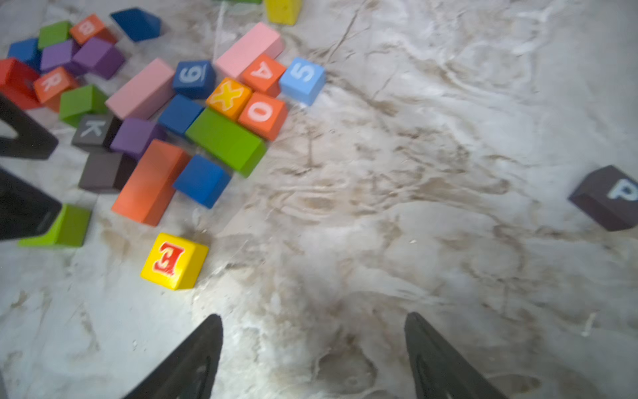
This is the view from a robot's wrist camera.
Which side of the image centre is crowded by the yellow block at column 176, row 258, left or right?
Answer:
left
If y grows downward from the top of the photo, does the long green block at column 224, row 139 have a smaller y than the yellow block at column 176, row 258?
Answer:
yes
